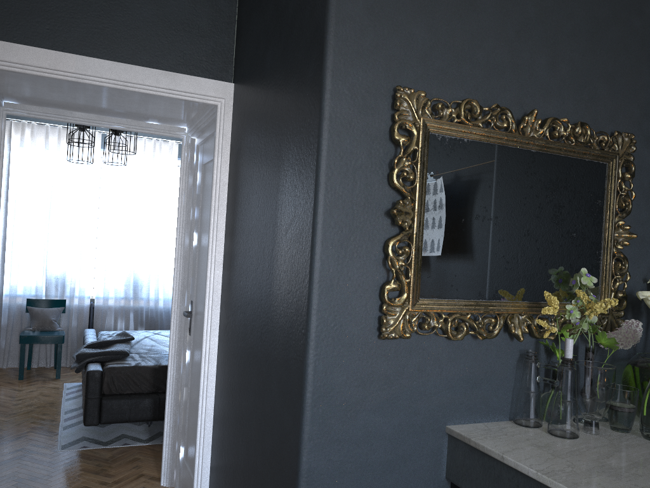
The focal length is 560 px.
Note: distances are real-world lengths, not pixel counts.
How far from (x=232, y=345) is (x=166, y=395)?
1359 mm

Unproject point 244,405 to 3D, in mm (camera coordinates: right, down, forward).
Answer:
(-315, 591, 2189)

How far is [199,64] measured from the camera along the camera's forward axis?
261 centimetres

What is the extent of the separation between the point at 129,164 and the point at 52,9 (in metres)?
4.61

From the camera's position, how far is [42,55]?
2.32 m

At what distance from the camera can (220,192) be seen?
2.63 metres

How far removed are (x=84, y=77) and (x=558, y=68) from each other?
1.90 m

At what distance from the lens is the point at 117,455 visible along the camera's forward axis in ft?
13.0

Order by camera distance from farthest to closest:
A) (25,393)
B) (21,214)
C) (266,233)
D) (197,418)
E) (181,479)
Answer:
(21,214)
(25,393)
(181,479)
(197,418)
(266,233)

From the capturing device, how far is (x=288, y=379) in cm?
176

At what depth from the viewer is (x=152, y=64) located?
2.53m

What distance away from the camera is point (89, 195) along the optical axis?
6.60 metres

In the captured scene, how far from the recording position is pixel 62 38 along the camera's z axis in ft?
7.81

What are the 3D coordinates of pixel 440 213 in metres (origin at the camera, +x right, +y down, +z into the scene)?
(0.36, -0.13, 1.78)

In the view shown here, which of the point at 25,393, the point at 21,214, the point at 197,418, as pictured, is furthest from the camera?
the point at 21,214

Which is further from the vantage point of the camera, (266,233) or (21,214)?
(21,214)

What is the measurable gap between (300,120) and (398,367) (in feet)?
2.75

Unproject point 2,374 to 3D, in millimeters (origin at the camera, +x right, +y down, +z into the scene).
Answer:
(-3452, 1301, 6031)

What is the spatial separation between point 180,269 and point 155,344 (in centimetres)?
168

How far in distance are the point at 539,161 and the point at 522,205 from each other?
0.17 m

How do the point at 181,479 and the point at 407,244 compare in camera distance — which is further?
the point at 181,479

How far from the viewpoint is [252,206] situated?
224 centimetres

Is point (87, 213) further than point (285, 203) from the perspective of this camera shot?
Yes
